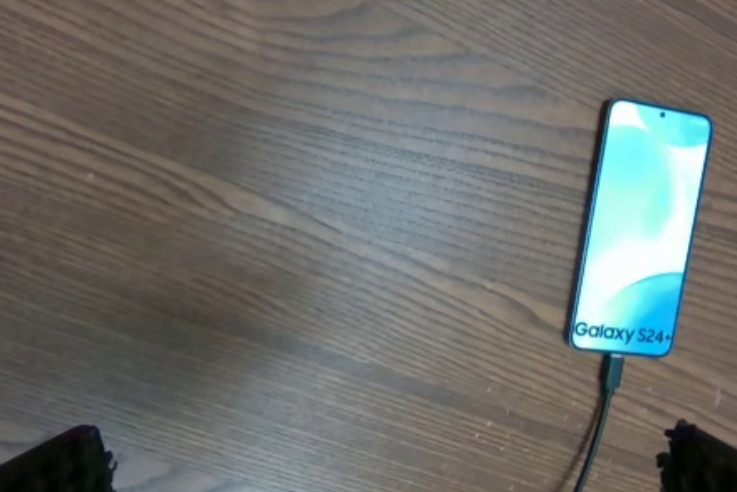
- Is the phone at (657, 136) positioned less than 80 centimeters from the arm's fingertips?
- yes
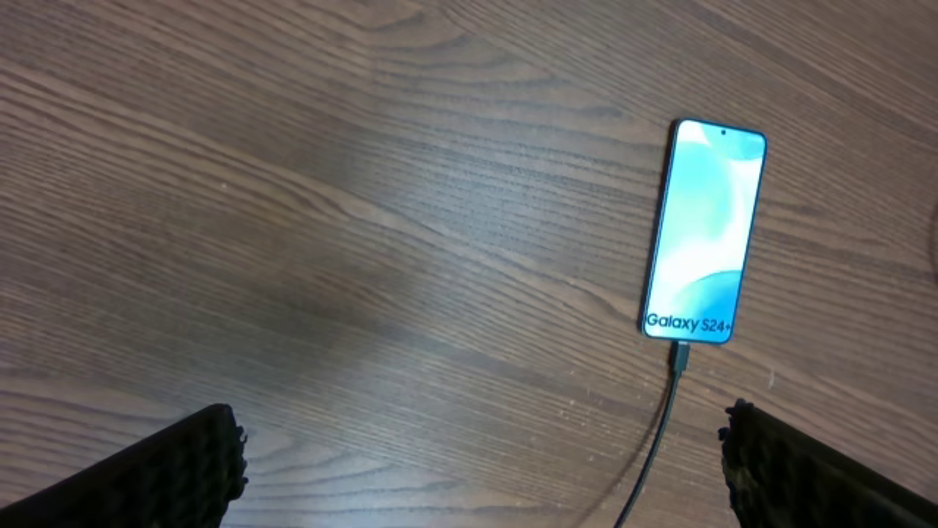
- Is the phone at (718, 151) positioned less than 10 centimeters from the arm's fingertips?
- no
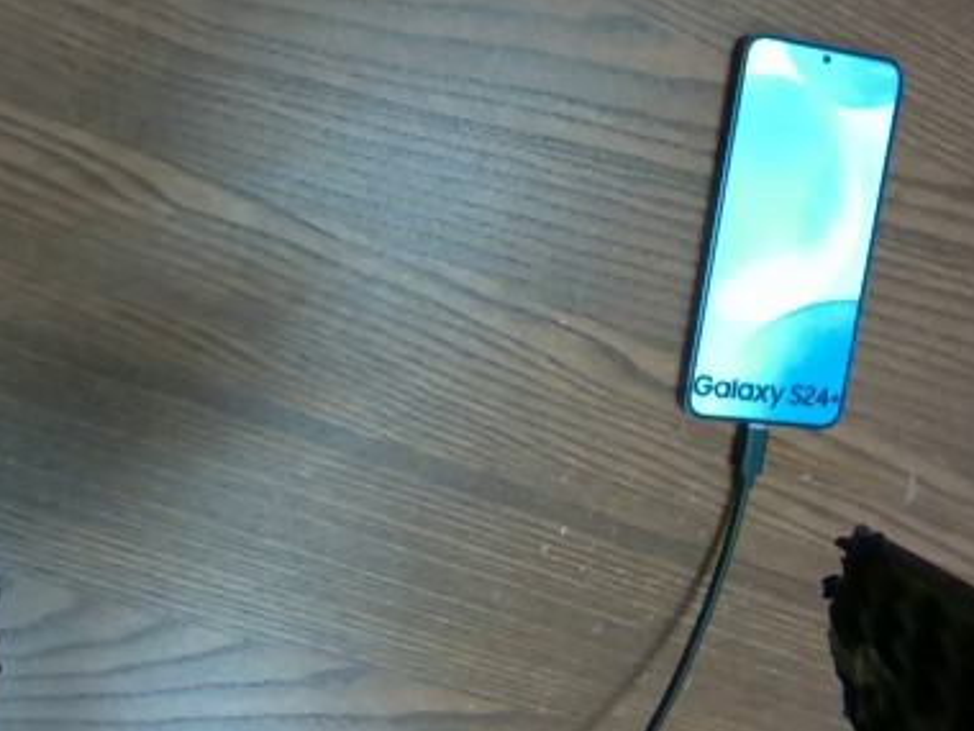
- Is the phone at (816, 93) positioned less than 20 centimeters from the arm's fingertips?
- no
